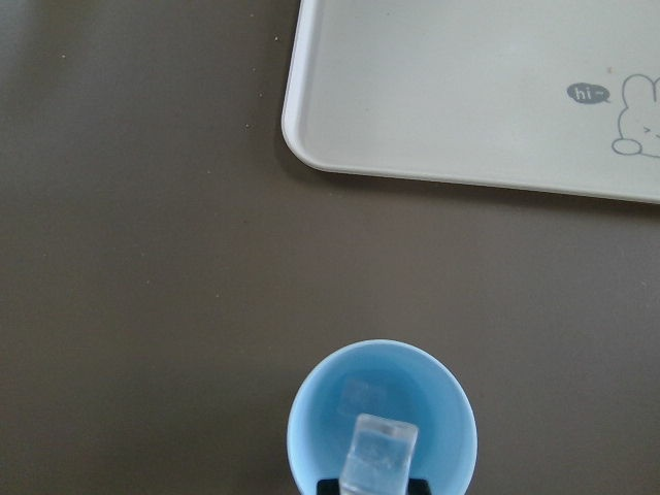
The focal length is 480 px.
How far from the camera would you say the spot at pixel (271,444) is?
267 mm
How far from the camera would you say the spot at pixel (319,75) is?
330 mm
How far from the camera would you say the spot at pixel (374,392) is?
266 mm
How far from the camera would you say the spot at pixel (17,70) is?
337 mm
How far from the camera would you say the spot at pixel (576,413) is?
268 mm
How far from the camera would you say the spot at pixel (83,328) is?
287 mm
